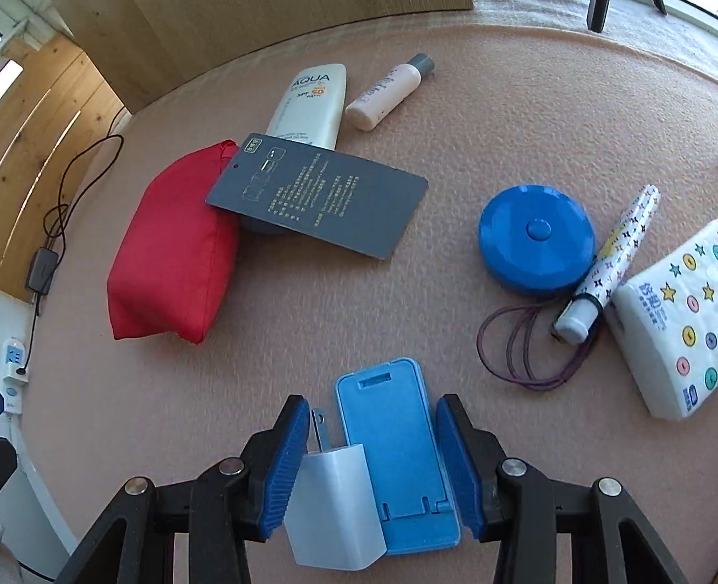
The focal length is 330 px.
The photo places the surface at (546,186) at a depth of 0.156 meters.
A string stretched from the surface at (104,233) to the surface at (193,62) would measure 0.278 meters.
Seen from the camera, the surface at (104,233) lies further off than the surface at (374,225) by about 0.156 meters.
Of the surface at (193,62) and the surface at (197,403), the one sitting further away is the surface at (193,62).
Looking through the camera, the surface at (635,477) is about 0.094 meters away.
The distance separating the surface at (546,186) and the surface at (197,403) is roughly 0.248 meters.
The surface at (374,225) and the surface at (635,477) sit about 0.184 meters from each other.
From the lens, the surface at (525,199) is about 0.143 meters away.
